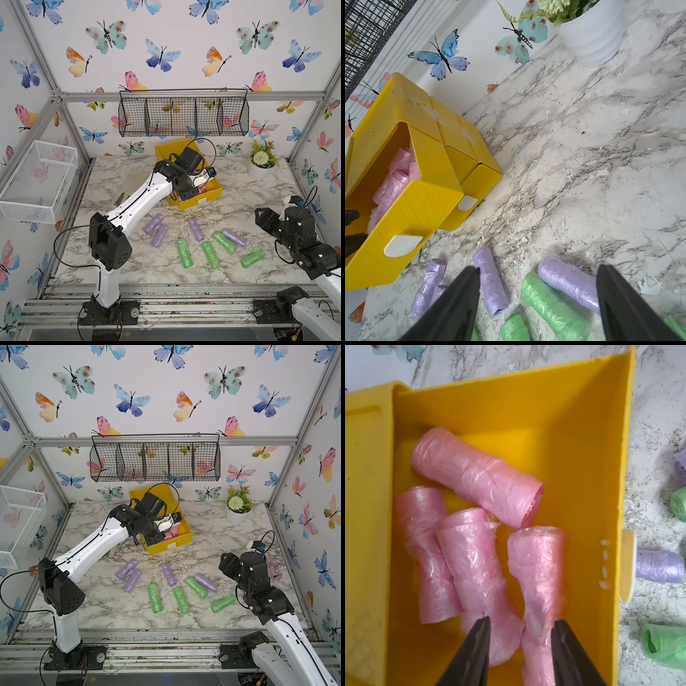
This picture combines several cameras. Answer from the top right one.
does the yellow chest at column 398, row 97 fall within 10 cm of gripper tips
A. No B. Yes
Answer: A
